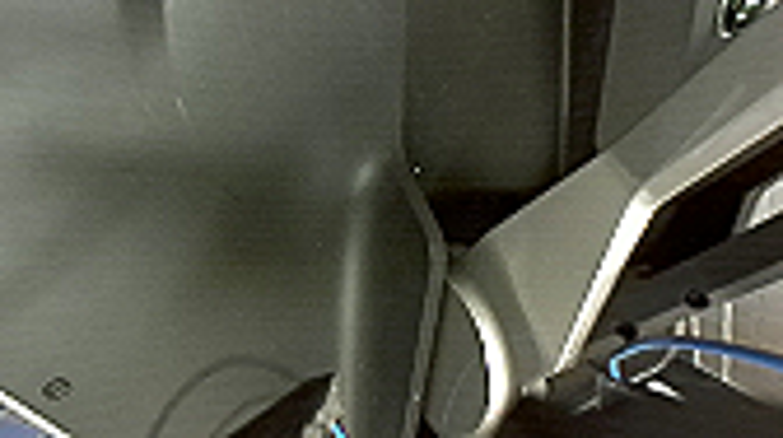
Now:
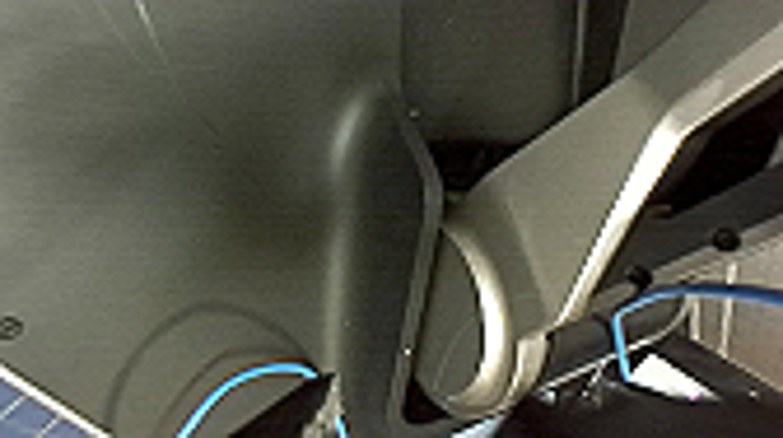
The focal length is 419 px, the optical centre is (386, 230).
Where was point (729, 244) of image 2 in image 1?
[701, 302]
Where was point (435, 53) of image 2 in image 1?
[434, 118]
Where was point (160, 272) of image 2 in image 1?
[193, 328]
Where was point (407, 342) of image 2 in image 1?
[416, 389]
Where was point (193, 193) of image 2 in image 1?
[223, 256]
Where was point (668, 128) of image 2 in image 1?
[641, 202]
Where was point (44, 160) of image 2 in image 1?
[98, 235]
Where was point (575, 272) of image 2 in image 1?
[566, 322]
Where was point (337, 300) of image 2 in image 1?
[350, 348]
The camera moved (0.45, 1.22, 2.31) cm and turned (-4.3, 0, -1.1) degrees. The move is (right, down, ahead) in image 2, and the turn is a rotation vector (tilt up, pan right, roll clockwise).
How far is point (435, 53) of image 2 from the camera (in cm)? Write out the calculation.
In image 1: (434, 118)
Lens distortion: small
Corrected for the turn = (434, 118) rotated by (4.3, 0, 1.1) degrees = (438, 85)
Disparity in y = 85 − 53 = 32 px
Pixels from centre = 85 − 230 = -145 px
Depth = (focal length × move down − pixels from centre × move ahead) / disparity = (419 × 1.22 − (-145) × 2.31) / 32 = (511.18 − (-334.95)) / 32 = 846.13 / 32 = 26.4 cm
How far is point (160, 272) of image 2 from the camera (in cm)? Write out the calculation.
In image 1: (193, 328)
Lens distortion: small
Corrected for the turn = (193, 328) rotated by (4.3, 0, 1.1) degrees = (194, 292)
Disparity in x = 194 − 160 = 34 px
Pixels from centre = 194 − 386 = -192 px
Depth = (focal length × move right − pixels from centre × move ahead) / disparity = (419 × 0.45 − (-192) × 2.31) / 34 = (188.55 − (-443.52)) / 34 = 632.07 / 34 = 18.6 cm
